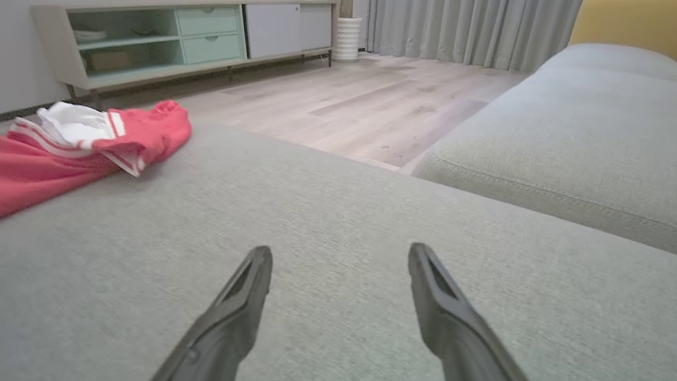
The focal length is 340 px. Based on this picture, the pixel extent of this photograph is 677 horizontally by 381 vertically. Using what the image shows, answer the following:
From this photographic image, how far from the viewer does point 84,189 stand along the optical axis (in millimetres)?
309

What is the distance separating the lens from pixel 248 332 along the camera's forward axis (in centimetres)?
8.1

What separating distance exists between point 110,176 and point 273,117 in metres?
1.531

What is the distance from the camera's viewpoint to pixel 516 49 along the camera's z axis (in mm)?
3178

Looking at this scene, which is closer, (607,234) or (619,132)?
(607,234)

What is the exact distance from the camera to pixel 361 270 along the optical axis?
21.2 cm

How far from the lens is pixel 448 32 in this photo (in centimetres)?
347.4

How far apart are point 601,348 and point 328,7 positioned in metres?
3.120

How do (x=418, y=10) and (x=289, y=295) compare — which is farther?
(x=418, y=10)

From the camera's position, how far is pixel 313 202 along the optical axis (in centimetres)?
29.3

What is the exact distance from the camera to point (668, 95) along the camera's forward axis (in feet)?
2.727

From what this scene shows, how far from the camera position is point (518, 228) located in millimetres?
275

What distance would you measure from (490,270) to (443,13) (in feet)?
12.412

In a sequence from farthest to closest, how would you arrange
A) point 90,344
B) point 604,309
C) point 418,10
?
point 418,10
point 604,309
point 90,344

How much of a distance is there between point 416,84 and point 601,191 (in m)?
2.293

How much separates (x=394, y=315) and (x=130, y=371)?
136 mm

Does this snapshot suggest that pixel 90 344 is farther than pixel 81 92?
No

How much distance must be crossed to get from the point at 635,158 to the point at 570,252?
328 millimetres

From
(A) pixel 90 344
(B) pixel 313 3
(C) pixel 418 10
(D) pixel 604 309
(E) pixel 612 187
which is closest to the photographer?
(A) pixel 90 344

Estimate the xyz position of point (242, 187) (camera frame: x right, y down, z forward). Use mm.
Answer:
(-90, -3, 316)

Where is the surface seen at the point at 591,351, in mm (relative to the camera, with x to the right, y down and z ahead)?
(131, 82, 164)

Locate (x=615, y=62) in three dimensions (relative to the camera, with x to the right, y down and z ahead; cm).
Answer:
(110.2, -51.1, 137.4)

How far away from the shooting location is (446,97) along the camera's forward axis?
7.485ft
